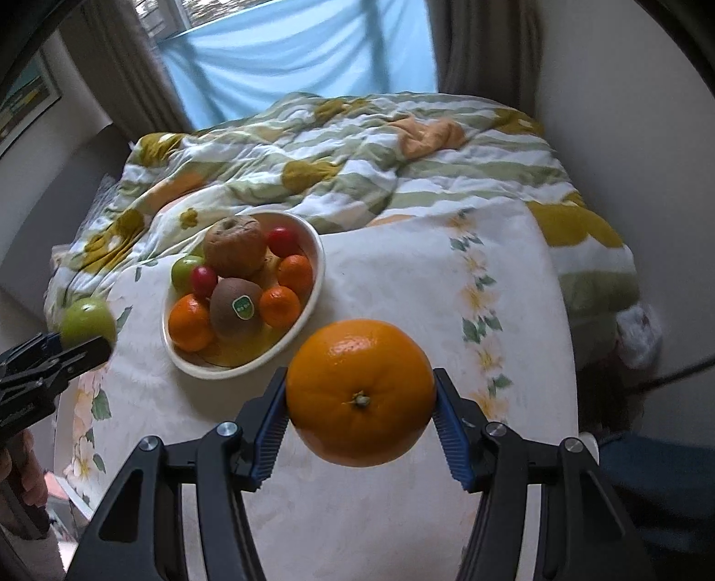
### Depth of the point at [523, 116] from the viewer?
Approx. 74.1 cm.

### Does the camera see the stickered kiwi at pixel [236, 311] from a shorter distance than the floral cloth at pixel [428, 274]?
Yes.

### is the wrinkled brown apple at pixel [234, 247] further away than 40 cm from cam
No.

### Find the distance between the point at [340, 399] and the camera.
Approx. 8.3 cm.

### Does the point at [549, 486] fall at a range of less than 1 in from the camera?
No.

